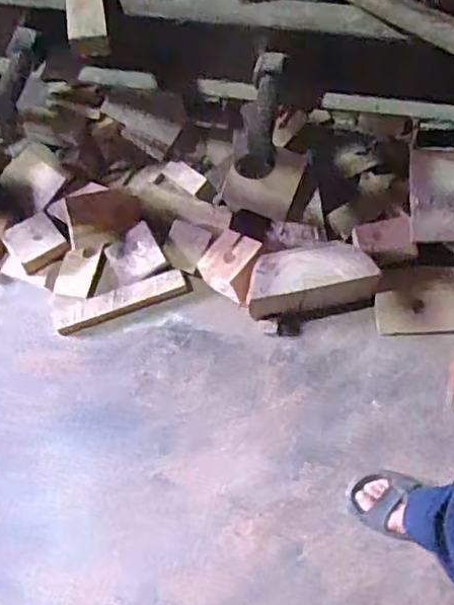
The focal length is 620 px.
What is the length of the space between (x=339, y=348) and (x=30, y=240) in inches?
29.83

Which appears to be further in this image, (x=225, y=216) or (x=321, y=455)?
(x=225, y=216)

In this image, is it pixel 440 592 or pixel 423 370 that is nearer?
pixel 440 592

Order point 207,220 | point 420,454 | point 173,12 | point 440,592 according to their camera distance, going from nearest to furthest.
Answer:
point 173,12
point 440,592
point 420,454
point 207,220

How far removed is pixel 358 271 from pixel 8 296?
0.802m

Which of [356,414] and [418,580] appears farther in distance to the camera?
[356,414]

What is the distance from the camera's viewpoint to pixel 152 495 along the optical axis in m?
1.252

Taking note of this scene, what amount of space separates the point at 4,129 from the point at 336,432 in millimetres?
1036

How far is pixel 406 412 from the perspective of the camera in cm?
131.1

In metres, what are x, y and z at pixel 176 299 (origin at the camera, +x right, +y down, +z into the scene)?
(-0.115, -0.007, 1.413)

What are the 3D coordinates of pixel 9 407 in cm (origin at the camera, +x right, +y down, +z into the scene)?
(-45.8, 22.1, 130.8)

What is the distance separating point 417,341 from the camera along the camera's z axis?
4.456ft

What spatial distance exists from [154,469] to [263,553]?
0.889ft

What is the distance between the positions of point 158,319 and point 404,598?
0.740 m

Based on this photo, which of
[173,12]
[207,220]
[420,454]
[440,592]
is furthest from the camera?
[207,220]

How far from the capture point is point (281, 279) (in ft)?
4.234

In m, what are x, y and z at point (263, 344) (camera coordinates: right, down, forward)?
(0.083, 0.092, 1.379)

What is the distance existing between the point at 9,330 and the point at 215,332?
47.0 cm

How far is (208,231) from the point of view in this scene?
1.448 metres

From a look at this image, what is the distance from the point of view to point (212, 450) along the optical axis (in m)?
1.285

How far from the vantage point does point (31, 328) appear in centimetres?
140.0

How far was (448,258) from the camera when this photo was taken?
1337 millimetres

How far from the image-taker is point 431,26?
1.997ft
